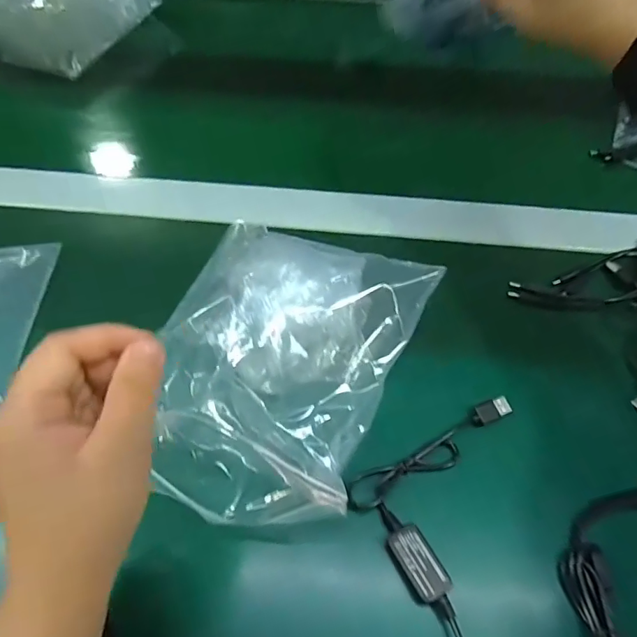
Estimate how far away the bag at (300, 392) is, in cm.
34.8
